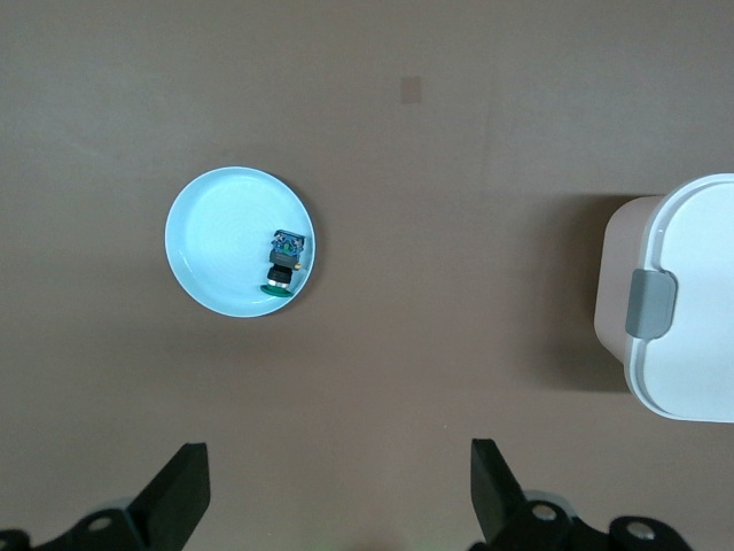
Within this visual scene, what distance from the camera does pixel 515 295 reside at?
22.07 inches

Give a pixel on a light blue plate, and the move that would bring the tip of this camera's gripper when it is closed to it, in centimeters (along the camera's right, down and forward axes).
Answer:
[219, 231], offset (-17.7, -12.3, 38.7)

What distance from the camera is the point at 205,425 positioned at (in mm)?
610

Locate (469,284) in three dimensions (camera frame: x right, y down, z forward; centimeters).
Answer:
(12.4, 0.5, 55.9)

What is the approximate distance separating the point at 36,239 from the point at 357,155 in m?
0.42

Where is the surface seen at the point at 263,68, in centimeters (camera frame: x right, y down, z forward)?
(-12.5, -24.6, 51.3)

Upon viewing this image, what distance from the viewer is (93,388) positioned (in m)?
0.60

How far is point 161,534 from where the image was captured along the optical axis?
4.57 inches

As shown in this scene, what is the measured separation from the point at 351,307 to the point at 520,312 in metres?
0.21

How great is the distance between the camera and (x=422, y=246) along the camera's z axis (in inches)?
21.69

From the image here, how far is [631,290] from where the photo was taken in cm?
41.4

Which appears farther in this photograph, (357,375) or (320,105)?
(357,375)

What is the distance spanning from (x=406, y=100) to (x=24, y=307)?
559mm

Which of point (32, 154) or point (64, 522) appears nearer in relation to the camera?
point (32, 154)

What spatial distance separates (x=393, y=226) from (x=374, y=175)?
0.218ft

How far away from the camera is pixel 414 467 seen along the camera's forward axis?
0.61m

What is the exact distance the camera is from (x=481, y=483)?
5.26 inches
